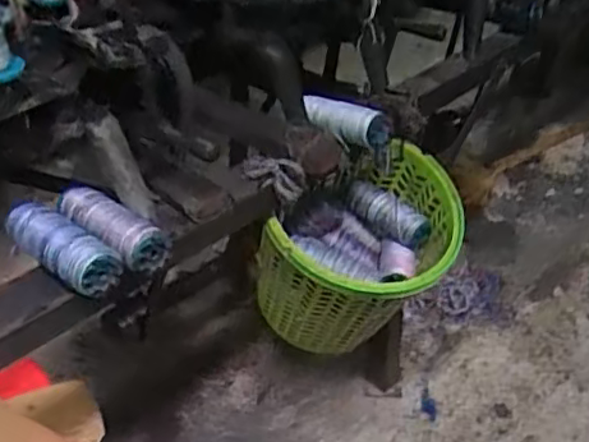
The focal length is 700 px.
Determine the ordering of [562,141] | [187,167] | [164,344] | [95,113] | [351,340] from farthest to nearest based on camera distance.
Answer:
1. [562,141]
2. [164,344]
3. [351,340]
4. [187,167]
5. [95,113]

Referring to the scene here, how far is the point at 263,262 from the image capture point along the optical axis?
101.6cm

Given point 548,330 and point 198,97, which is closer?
point 198,97

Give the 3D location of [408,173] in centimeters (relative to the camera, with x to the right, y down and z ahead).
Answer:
(17.4, -7.3, 107.3)

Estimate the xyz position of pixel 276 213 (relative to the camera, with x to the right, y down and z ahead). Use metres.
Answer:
(-0.024, -0.009, 0.935)

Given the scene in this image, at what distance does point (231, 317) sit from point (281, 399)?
0.243m

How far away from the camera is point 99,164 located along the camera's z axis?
0.767m

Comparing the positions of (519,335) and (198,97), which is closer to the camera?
(198,97)

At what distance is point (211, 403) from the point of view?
1395 mm

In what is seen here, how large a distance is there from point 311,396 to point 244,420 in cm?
13.8

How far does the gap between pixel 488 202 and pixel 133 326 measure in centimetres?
103.8

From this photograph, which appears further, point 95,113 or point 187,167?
point 187,167

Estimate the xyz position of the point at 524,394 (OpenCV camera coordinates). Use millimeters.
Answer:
(465, 350, 1414)

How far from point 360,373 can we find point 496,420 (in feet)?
0.917

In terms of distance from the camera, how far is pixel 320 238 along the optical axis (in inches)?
42.28

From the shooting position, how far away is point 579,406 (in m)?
1.394

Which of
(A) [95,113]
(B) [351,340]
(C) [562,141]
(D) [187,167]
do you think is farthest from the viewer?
(C) [562,141]

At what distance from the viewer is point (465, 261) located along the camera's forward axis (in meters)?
1.678

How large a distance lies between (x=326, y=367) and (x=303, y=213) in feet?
1.461

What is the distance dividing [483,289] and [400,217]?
632mm

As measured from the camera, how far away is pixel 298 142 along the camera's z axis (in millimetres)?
925

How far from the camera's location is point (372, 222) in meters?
1.106

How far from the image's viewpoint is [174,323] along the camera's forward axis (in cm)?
145.0
